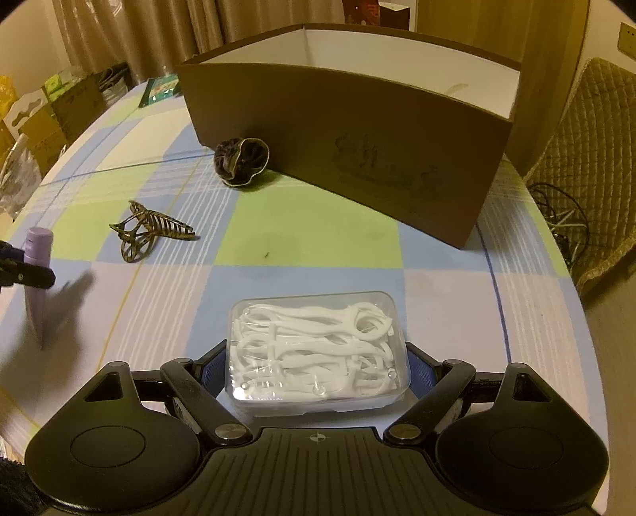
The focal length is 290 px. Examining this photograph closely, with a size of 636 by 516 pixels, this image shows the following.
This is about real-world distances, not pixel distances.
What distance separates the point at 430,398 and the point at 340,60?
46.4 cm

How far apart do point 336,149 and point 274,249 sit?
0.305ft

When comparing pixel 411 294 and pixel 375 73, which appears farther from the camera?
pixel 375 73

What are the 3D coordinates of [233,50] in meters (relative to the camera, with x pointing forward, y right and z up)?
(0.284, -0.105, 0.287)

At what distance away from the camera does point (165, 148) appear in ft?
1.12

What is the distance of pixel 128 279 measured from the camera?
224 millimetres

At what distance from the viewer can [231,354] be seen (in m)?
0.12

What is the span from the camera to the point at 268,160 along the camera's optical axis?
0.26 m

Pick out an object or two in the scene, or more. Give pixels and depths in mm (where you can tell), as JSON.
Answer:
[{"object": "quilted chair", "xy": [596, 159]}, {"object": "open brown cardboard box", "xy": [357, 131], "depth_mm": 190}]

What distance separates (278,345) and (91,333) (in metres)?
0.19

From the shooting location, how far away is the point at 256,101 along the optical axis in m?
0.22

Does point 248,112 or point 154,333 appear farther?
point 248,112

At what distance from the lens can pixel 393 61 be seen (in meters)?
0.32

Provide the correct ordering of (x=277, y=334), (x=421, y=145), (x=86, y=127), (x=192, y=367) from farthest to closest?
(x=86, y=127)
(x=421, y=145)
(x=277, y=334)
(x=192, y=367)

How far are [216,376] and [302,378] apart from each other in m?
0.04

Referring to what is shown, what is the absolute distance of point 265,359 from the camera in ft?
0.37

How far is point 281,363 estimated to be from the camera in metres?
0.11

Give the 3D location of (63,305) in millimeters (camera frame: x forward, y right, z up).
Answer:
(208, -245, -30)
